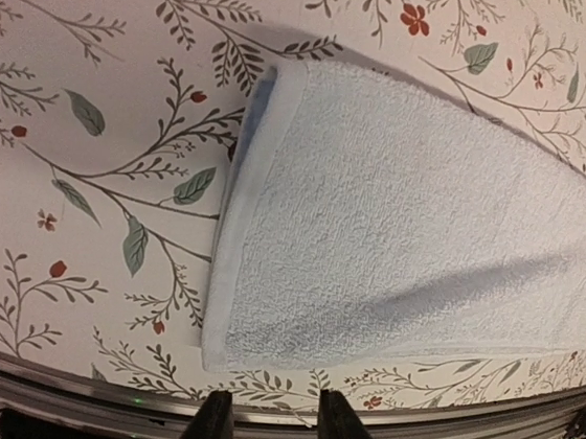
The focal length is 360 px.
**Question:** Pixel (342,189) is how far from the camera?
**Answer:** Maybe 178 millimetres.

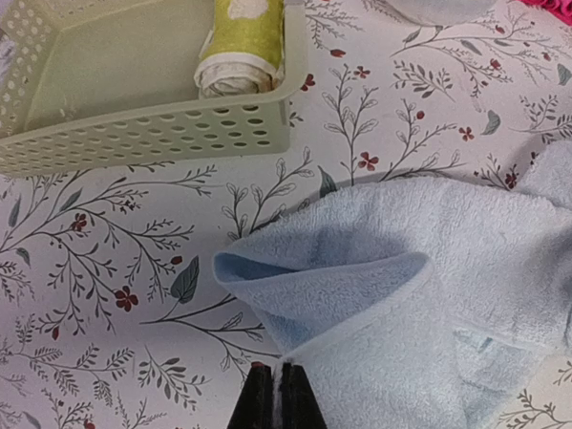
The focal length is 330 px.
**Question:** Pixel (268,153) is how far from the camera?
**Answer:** Maybe 217 millimetres.

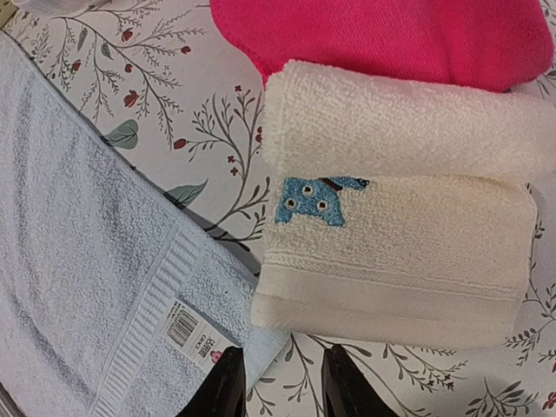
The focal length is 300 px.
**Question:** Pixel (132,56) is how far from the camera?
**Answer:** Maybe 166 millimetres.

